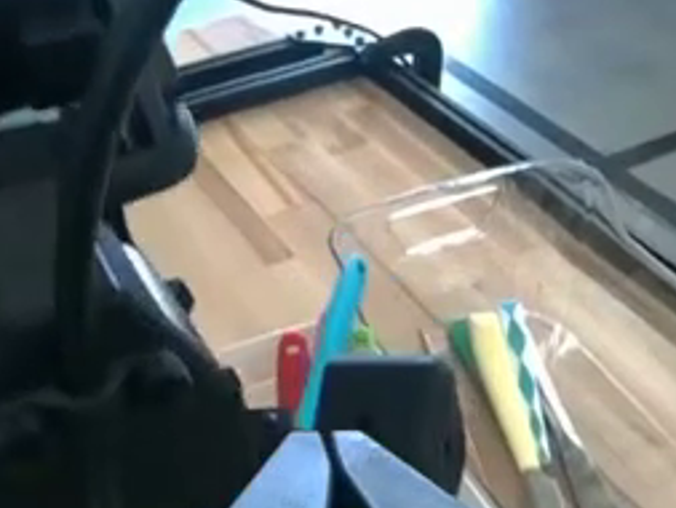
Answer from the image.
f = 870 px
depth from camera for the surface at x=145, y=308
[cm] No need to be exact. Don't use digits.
fifteen centimetres
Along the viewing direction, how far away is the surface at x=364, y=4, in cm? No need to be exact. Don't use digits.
three hundred eight centimetres
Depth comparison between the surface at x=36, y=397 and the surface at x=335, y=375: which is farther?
the surface at x=335, y=375
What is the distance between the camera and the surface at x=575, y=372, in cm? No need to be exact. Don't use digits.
fifty-four centimetres
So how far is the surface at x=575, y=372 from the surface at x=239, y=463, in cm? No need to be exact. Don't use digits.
forty-one centimetres
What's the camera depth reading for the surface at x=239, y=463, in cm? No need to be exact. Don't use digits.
sixteen centimetres
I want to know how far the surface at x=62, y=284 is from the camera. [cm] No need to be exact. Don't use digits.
fourteen centimetres
